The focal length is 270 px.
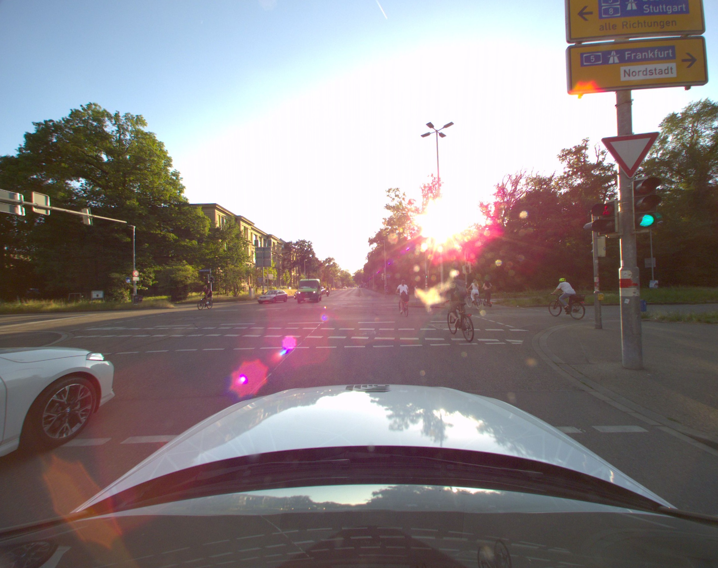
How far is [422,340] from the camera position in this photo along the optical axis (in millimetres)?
7302

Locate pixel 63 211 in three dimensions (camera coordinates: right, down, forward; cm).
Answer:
(-1485, -346, 1328)

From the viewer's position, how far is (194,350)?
6.80m

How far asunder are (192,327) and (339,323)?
19.8 feet

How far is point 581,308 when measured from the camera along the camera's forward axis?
1078 centimetres

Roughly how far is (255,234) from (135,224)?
3205 centimetres

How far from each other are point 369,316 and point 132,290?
121 ft

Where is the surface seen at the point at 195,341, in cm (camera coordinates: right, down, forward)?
(-500, 174, 797)

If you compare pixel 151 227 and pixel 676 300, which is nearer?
pixel 676 300

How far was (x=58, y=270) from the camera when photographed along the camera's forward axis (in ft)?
97.1

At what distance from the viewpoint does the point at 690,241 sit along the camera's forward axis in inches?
1231

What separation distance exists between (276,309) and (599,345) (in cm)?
1646

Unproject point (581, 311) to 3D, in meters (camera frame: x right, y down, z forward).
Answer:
(8.67, 1.15, 10.73)

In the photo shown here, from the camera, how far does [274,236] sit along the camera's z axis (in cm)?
7677

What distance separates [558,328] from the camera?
28.8 feet

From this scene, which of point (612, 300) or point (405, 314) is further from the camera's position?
point (612, 300)

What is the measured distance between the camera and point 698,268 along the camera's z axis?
32591 millimetres

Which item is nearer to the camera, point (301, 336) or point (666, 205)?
point (301, 336)

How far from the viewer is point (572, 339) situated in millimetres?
7046

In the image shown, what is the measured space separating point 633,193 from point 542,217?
33.3 metres

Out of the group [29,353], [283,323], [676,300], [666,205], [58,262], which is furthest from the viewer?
[666,205]

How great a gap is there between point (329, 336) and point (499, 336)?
4.96m

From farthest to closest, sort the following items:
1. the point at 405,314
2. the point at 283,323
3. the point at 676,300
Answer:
1. the point at 676,300
2. the point at 405,314
3. the point at 283,323
